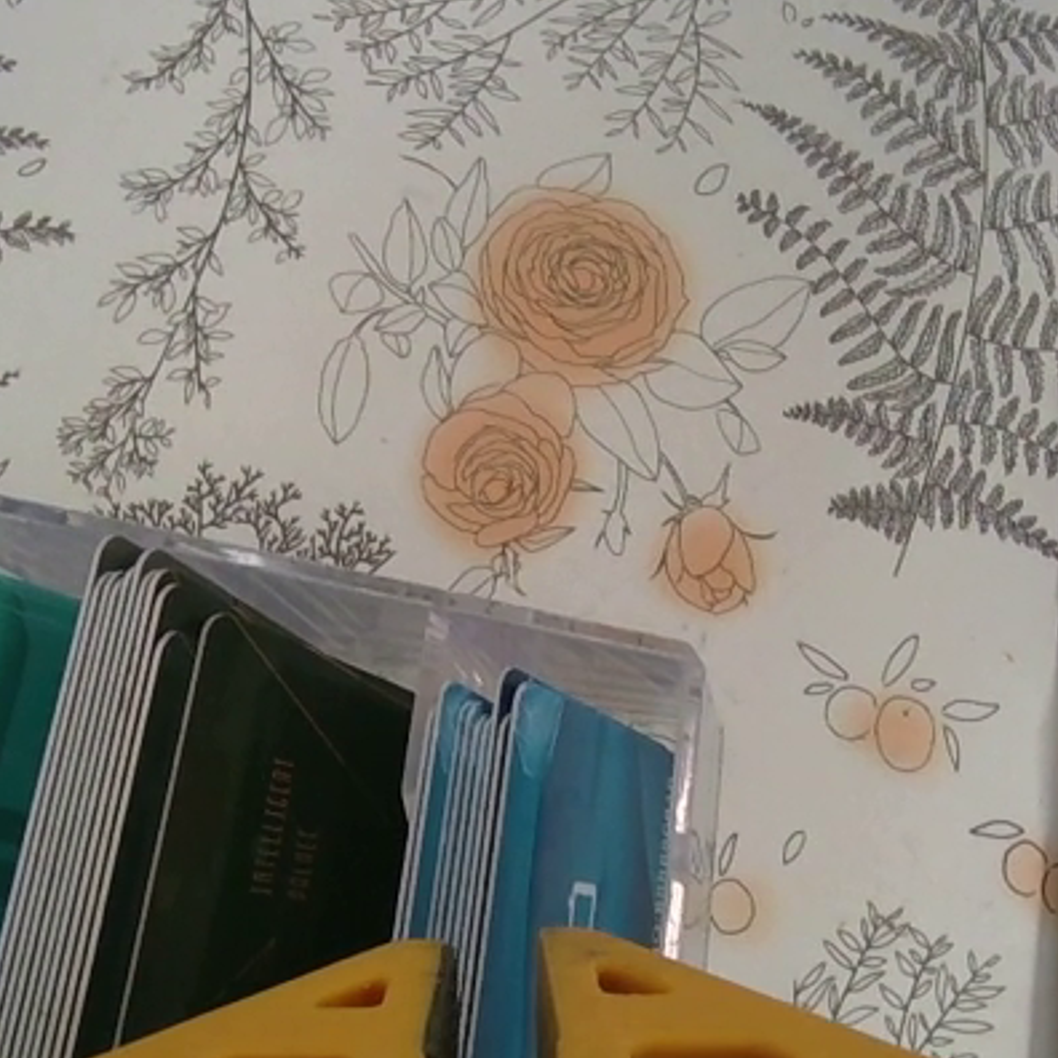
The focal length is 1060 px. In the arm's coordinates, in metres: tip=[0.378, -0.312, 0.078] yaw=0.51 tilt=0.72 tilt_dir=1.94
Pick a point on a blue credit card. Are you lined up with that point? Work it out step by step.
Blue credit card: pixel (567, 861)
Where the gripper would land if lowered vertically: (472, 969)
Gap right in the image: about 0.013 m
Gap up in the image: about 0.011 m
Image right, in the arm's axes = (cos(yaw), sin(yaw)) = (cos(0.51), sin(0.51)) = (0.873, 0.488)
Image up, in the arm's axes = (-sin(yaw), cos(yaw)) = (-0.488, 0.873)
Move = gap right * image right + gap up * image up = 0.013 * (0.873, 0.488) + 0.011 * (-0.488, 0.873) = (0.006, 0.016) m
New position = tip + move = (0.378, -0.312) + (0.006, 0.016) = (0.384, -0.296) m
Distance to move = sqrt(0.006^2 + 0.016^2) = 0.017 m
Lined up (within 0.02 m)? 0.017 < 0.02, so yes
